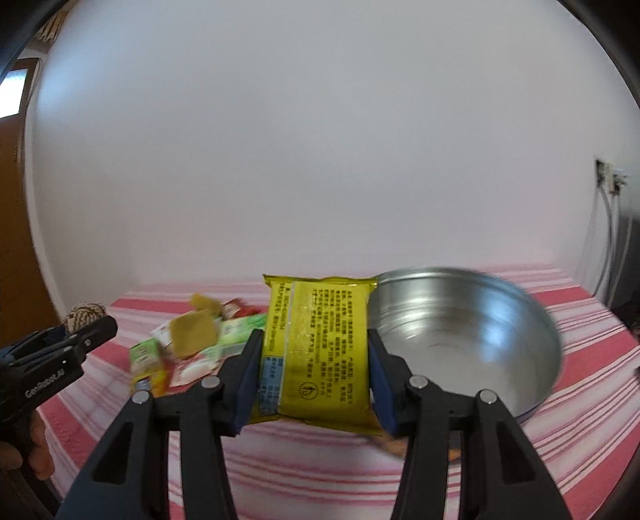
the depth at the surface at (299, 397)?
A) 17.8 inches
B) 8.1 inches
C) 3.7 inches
C
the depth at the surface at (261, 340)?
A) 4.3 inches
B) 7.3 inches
A
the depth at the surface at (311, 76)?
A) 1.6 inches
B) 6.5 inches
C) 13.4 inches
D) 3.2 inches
C
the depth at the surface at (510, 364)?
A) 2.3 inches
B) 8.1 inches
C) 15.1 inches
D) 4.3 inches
B
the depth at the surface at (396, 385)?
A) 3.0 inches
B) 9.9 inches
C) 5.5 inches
A
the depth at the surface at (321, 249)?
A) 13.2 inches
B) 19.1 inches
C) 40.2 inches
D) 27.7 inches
B
